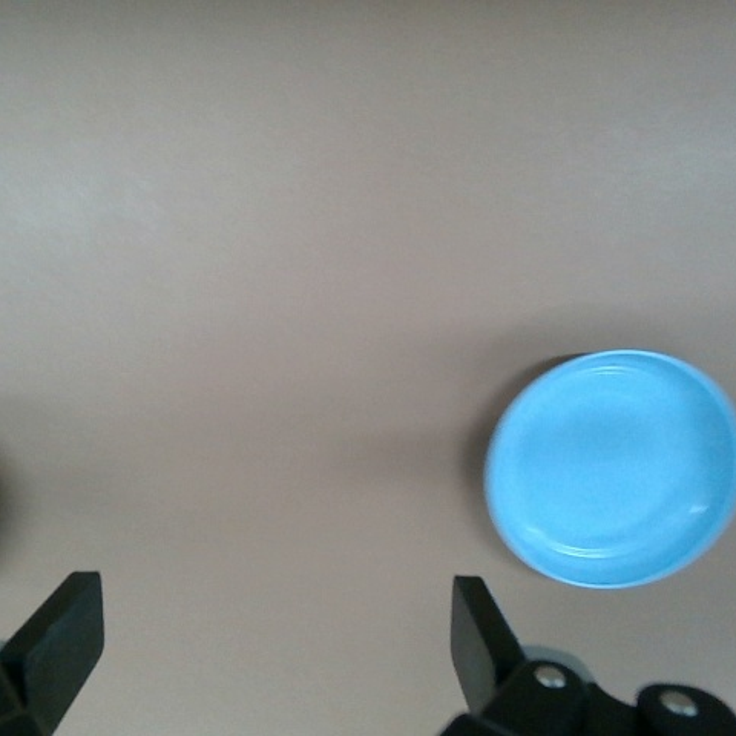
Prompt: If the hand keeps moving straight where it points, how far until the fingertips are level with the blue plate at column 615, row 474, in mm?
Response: The blue plate at column 615, row 474 lies ahead of the gripper tips, along the gripper axis, by 316 mm.

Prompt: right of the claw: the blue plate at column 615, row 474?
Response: yes

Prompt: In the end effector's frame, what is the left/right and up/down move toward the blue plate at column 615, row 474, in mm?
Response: To center the blue plate at column 615, row 474 on the tool axis, the gripper moves 257 mm right and 64 mm down.

